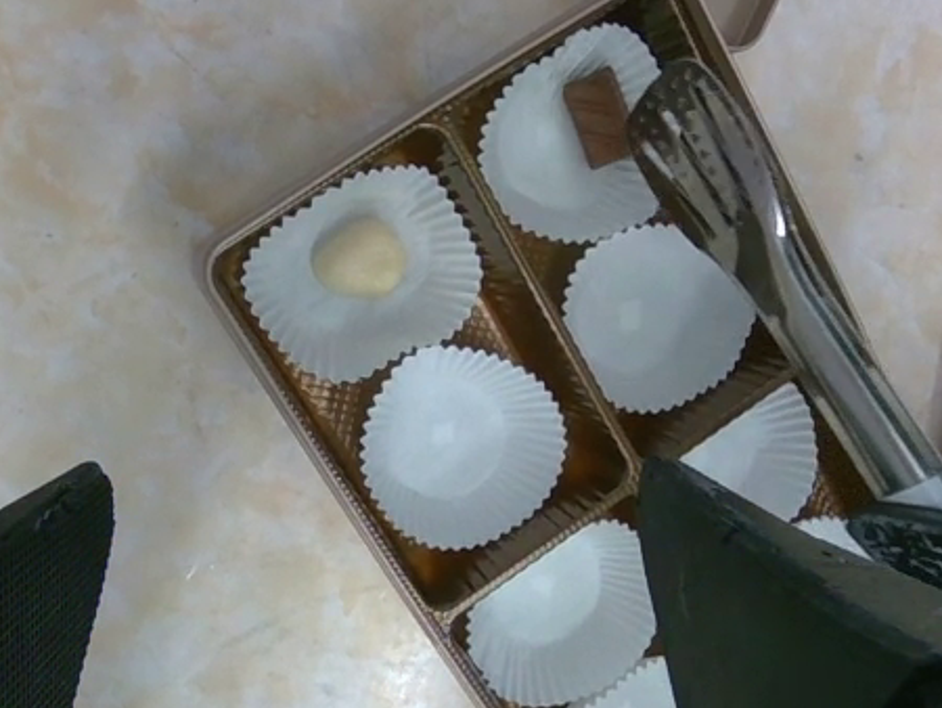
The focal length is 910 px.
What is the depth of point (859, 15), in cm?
39.1
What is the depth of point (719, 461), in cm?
37.6
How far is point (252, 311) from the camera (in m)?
0.324
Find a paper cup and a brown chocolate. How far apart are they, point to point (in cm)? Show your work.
Paper cup: at (461, 438), depth ≈ 34.9 cm
Brown chocolate: at (591, 93), depth ≈ 34.9 cm
Difference across the image ≈ 14.3 cm
Depth difference = 34.9 − 34.9 = 0.0 cm
Distance = √(difference across the image² + depth difference²) = √(14.3² + 0.0²) = 14.3 cm
